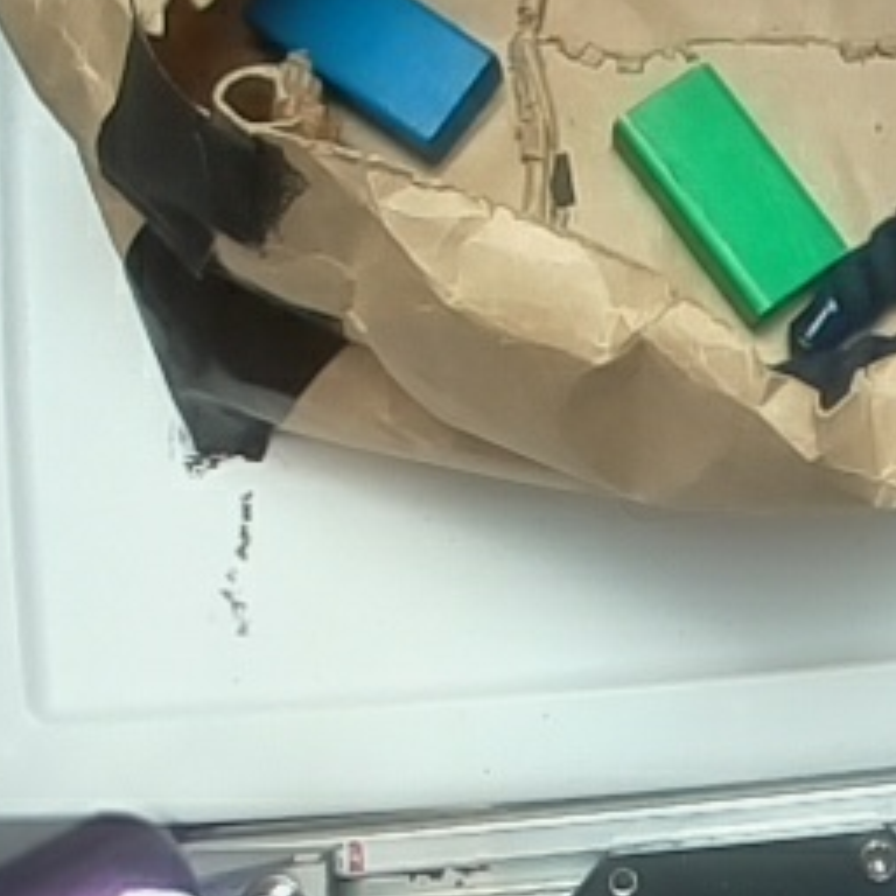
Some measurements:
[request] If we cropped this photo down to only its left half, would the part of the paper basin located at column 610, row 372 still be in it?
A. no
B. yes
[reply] A
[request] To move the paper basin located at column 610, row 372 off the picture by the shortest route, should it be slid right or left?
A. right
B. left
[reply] A
